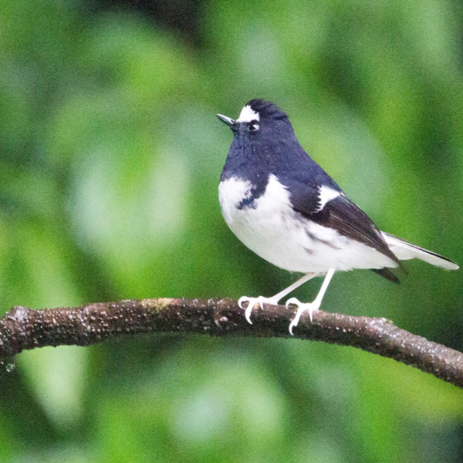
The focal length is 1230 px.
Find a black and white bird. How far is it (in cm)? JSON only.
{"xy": [298, 211], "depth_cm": 55.7}
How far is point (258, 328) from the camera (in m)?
0.513
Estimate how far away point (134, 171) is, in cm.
72.1
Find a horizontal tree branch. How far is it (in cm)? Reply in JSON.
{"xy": [266, 322], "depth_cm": 51.4}
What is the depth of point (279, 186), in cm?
55.4
